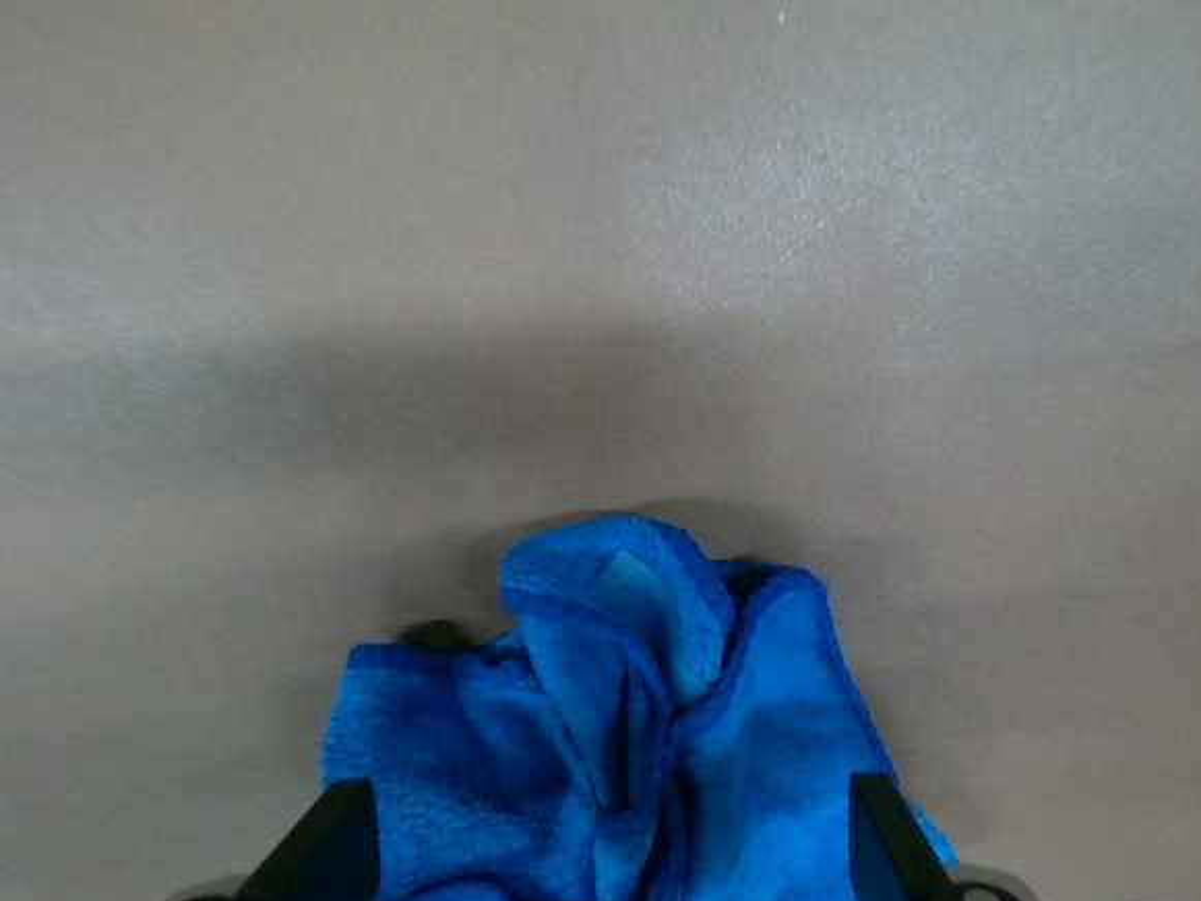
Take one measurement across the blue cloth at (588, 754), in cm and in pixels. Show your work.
Real span ≈ 11.2 cm
Edges: (325, 754), (885, 754)
Span in the image = 885 - 325 = 560 px
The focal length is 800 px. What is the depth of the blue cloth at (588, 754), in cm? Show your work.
Distance from the camera = focal length × real span / span in the image = 800 × 11.2 / 560 = 16.0 cm
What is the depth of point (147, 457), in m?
0.170
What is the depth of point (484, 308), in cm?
16.3
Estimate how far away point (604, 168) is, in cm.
15.7
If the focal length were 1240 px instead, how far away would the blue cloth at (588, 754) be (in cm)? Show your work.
Distance from the camera = focal length × real span / span in the image = 1240 × 11.2 / 560 = 24.8 cm
